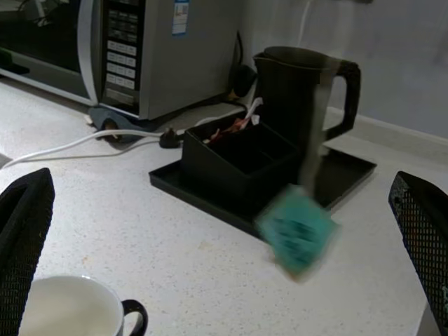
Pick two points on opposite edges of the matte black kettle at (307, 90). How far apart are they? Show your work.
Actual size ≈ 16.3 cm
Edge pixels: (307, 50), (307, 149)
Size in pixels = 149 - 50 = 99 px
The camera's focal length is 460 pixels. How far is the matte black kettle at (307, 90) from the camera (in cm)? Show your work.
Distance from the camera = focal length × actual size / size in pixels = 460 × 16.3 / 99 = 75.7 cm
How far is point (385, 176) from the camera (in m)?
0.825
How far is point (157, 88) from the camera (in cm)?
84.8
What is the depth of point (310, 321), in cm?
49.3
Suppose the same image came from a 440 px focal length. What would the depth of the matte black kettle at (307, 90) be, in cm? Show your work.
Distance from the camera = focal length × actual size / size in pixels = 440 × 16.3 / 99 = 72.4 cm
